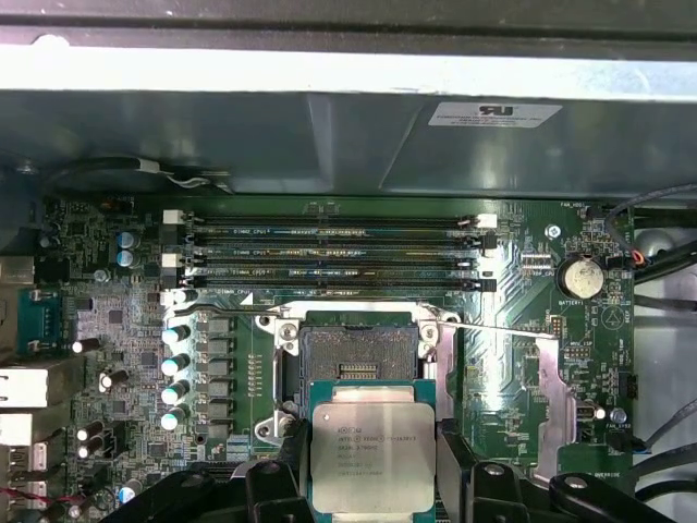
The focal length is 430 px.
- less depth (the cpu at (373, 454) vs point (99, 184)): cpu at (373, 454)
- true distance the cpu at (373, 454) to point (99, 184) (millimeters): 165
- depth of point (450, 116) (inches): 4.3
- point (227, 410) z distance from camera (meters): 0.211
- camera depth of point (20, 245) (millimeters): 196
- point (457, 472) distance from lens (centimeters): 11.7
